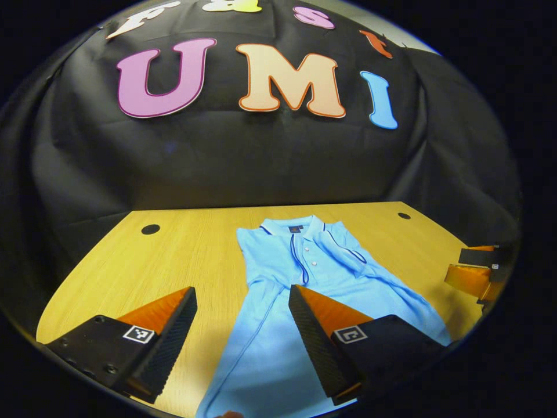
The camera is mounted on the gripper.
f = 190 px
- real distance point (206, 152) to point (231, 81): 9.2 inches
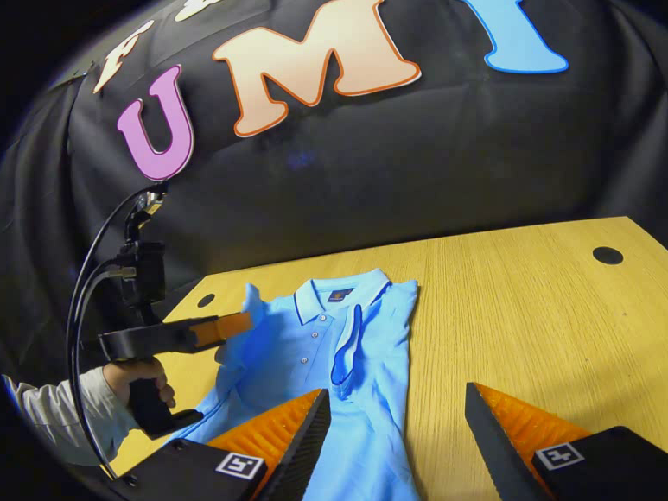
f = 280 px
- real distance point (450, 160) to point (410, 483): 20.2 inches
